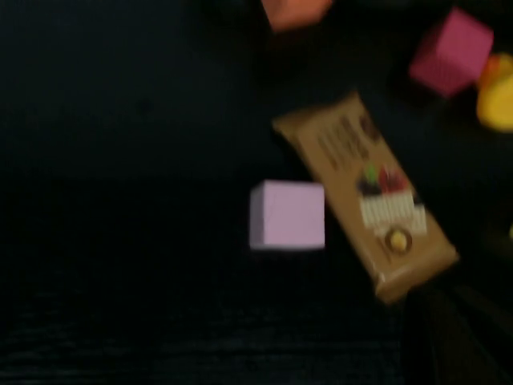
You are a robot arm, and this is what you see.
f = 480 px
Turning the picture 90 degrees clockwise into portrait, which half would hold the packet seen at (x=401, y=246), the top or bottom?
[a] bottom
[b] top
[a]
If you walked around to the far side and faced the camera, would the purple block seen at (x=285, y=208) be on your right or left relative to the packet seen at (x=401, y=246)?
[a] right
[b] left
[a]
